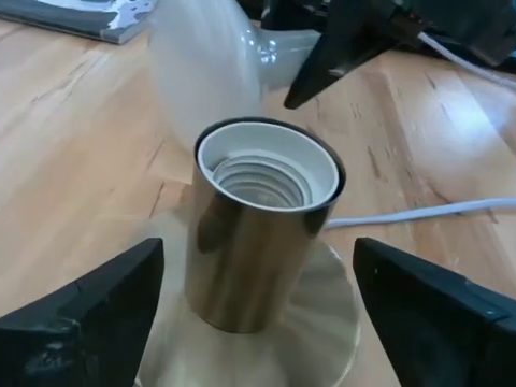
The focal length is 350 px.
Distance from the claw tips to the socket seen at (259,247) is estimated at 0.8 cm.
